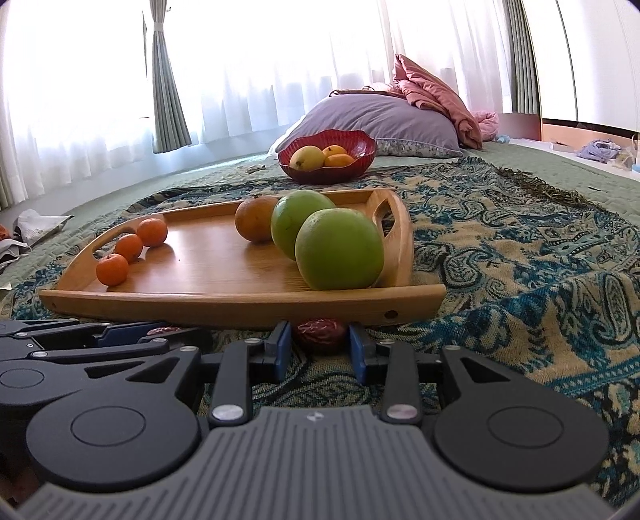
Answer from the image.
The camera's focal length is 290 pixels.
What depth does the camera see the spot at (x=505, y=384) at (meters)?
0.06 m.
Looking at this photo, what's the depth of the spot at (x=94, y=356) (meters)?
0.09 m.
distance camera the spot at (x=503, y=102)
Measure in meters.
1.34 m.
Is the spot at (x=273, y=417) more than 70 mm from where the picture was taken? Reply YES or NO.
NO.
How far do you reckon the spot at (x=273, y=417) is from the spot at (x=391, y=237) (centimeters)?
19 cm.
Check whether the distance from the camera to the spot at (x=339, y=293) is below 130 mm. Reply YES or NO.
NO.
